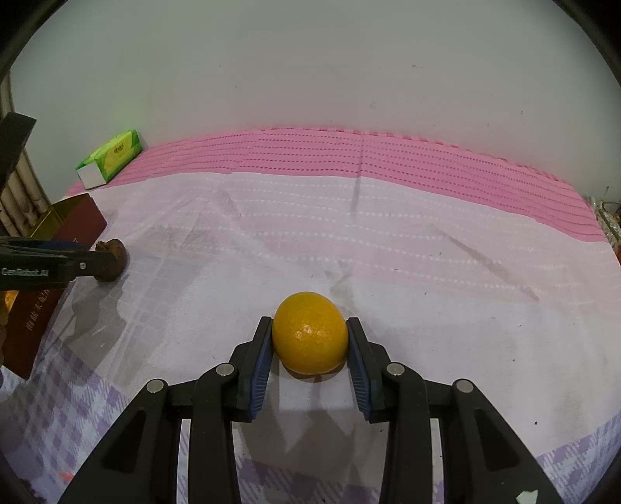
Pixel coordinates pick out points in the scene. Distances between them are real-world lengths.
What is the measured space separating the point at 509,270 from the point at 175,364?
9.76 inches

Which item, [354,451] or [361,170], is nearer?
[354,451]

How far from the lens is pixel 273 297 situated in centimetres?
14.5

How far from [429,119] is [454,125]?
4.3cm

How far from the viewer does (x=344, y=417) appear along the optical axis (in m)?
0.10

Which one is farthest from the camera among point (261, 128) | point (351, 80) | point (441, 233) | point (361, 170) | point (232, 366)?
point (261, 128)

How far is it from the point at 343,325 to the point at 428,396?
5.0cm

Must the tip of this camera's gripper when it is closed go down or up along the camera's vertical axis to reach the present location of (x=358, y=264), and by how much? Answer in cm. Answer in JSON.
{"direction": "up", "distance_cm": 3.6}

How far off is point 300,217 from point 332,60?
256mm

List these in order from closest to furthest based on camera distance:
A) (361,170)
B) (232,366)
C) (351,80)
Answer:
(232,366) < (361,170) < (351,80)

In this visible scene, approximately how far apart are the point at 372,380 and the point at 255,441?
0.07 meters

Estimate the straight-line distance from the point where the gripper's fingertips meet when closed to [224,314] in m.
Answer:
0.05

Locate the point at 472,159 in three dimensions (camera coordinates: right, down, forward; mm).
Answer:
(237, -151, 263)

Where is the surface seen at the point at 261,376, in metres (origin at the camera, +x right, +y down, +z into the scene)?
(-0.018, 0.044, 0.085)

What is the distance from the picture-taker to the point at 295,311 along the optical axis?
103 mm

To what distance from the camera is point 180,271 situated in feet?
0.53

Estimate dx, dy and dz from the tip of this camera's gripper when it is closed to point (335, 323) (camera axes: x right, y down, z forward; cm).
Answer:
(1.1, -1.0, -2.8)

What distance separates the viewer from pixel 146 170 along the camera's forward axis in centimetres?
30.9

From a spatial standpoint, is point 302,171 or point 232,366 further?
point 302,171

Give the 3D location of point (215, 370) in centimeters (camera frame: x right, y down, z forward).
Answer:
(-3.3, 3.9, 7.5)

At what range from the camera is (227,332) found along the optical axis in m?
0.13

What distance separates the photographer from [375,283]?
146 mm

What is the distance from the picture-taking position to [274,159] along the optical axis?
27.0 cm

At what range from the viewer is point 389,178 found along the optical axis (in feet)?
0.75

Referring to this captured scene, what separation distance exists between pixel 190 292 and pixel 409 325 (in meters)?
0.14

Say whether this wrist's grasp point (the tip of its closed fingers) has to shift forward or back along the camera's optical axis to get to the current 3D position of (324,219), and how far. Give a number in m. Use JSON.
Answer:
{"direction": "forward", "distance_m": 0.060}

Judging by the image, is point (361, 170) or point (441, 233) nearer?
point (441, 233)
